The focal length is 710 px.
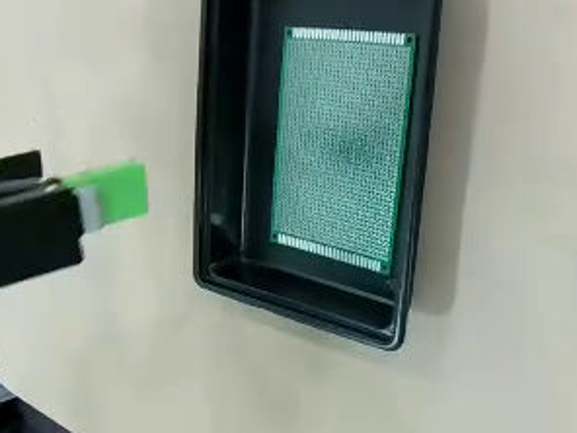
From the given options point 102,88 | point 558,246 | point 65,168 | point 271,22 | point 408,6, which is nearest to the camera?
point 558,246

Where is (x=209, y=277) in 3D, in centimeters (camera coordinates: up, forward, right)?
(-3.5, 39.6, -4.5)

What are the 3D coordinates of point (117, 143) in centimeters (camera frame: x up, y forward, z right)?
(5.3, 47.7, -11.8)

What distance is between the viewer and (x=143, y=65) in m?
0.450

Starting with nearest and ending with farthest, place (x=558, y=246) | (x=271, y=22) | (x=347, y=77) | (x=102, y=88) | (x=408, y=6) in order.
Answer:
1. (x=558, y=246)
2. (x=408, y=6)
3. (x=347, y=77)
4. (x=271, y=22)
5. (x=102, y=88)

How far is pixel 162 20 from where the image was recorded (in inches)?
17.02

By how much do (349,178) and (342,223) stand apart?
0.024 m

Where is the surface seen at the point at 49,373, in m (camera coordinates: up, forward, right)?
(-0.136, 0.592, -0.217)

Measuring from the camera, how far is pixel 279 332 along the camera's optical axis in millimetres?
405

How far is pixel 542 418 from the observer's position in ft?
0.995

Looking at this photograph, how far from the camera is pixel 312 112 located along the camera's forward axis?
1.201 ft

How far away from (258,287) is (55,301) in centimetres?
26.4

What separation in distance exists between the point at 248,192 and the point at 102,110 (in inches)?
5.95

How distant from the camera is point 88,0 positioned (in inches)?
18.90

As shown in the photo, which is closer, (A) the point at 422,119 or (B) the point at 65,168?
(A) the point at 422,119

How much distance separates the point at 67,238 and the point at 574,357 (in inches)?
8.67

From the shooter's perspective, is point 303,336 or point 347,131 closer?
point 347,131

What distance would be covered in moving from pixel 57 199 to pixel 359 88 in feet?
0.569

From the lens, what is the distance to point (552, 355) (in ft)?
0.977

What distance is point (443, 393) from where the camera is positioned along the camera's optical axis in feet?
1.110

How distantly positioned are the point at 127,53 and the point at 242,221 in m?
0.151

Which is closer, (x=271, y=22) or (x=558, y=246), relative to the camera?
(x=558, y=246)

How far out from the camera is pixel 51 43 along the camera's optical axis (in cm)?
51.6
